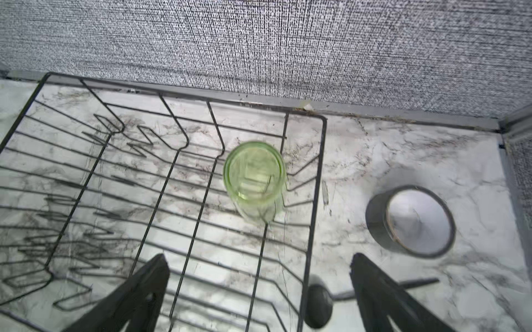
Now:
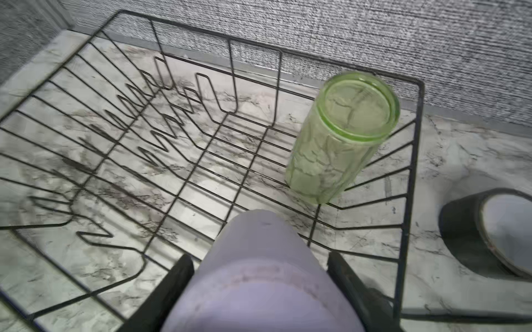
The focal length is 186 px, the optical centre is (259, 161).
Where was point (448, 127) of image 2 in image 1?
[374, 127]
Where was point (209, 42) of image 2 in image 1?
[153, 73]
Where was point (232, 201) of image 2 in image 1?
[193, 232]
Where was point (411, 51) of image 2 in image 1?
[333, 66]
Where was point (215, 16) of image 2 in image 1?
[151, 51]
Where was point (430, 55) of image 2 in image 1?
[348, 67]
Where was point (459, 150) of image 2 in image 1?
[382, 147]
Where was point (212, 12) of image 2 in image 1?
[146, 48]
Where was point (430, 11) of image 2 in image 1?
[337, 35]
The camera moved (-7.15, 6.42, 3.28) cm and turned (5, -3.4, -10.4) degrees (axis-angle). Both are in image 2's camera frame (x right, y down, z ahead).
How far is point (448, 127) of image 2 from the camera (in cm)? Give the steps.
In image 1: (374, 127)
Lens distortion: small
Without the rotation = (374, 127) rotated by (-5, 3.4, 10.4) degrees = (392, 165)
Disparity in x = 392 − 448 = -56 px
Pixels from centre = 392 − 259 = 133 px
Depth = (focal length × move right − pixels from centre × move ahead) / disparity = (186 × (-7.15) − 133 × 3.28) / (-56) = (-1329.9 − 436.24) / (-56) = -1766.14 / (-56) = 31.5 cm
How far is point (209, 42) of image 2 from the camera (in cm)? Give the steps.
In image 1: (153, 73)
Lens distortion: small, but non-square pixels can throw off triangulation
Depth by eye ≈ 42.5 cm
